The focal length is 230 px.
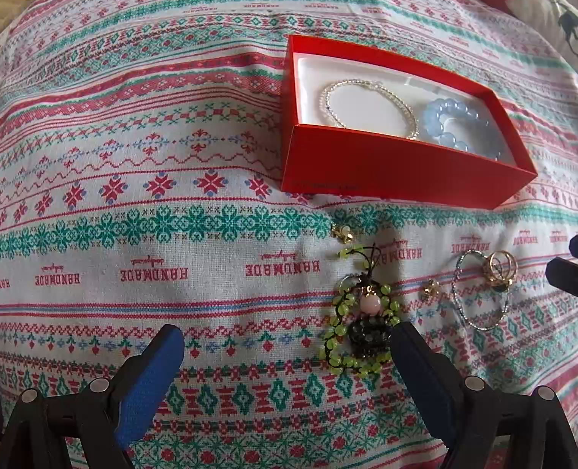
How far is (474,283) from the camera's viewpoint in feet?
0.539

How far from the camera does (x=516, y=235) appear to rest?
17.6cm

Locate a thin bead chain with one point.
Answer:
[459, 303]

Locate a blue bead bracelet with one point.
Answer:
[436,116]

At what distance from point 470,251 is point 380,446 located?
143mm

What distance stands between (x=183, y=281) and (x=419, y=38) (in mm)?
373

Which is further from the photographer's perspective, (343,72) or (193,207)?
(343,72)

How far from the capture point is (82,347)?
118 mm

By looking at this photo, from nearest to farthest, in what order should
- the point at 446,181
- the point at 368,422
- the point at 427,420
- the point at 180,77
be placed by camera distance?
the point at 427,420
the point at 368,422
the point at 446,181
the point at 180,77

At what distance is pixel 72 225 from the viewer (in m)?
0.129

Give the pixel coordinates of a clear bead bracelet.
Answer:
[327,98]

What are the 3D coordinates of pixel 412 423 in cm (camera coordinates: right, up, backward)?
(7.2, -10.9, -12.2)

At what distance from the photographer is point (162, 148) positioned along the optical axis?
152mm

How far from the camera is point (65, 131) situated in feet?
0.495

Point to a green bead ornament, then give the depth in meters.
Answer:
(364, 315), 0.145 meters

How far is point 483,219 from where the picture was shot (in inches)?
6.98

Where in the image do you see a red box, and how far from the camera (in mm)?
(403, 171), 148 mm

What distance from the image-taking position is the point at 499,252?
0.172 metres

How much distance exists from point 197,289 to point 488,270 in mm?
199

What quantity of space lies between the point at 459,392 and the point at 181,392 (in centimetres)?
12.6

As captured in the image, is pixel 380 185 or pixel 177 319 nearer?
pixel 177 319

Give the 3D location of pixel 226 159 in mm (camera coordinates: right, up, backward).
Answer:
(-37, 45, -157)
